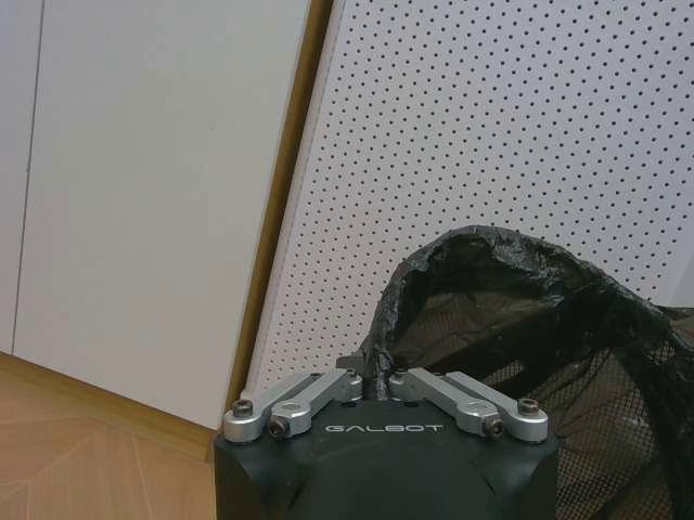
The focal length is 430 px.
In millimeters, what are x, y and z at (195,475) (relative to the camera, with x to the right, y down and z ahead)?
(-255, 342, 691)

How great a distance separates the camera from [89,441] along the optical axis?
27.40 inches

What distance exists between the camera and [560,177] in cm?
55.7

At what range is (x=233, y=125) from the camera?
0.60 metres

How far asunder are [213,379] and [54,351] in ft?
0.97

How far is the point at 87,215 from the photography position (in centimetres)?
67.2

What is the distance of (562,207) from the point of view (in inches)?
22.13

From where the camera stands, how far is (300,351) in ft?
2.19

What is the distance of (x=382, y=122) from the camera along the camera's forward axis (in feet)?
1.94

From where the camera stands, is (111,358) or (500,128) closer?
(500,128)

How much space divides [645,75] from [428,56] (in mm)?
265

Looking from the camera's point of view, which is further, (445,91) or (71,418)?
(71,418)

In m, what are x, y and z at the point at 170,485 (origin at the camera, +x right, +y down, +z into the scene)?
(-0.281, 0.342, 0.655)

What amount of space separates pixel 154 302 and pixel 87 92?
0.34 metres

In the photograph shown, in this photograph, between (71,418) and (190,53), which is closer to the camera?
(190,53)

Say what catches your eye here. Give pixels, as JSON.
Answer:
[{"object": "trash bin", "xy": [522, 324]}]

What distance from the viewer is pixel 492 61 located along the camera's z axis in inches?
21.67

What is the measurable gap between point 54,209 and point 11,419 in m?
0.35
